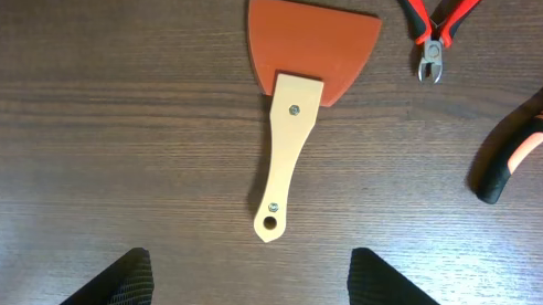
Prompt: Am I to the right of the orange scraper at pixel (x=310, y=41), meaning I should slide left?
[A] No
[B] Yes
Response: [A] No

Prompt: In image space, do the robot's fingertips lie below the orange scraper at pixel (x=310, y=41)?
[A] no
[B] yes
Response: [B] yes

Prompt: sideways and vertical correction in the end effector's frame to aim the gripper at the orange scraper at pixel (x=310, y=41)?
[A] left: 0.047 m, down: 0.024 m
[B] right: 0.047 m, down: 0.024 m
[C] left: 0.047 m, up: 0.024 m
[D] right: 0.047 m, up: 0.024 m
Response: [D] right: 0.047 m, up: 0.024 m

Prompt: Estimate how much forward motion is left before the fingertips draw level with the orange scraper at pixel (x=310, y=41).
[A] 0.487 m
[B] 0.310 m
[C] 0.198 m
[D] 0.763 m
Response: [C] 0.198 m

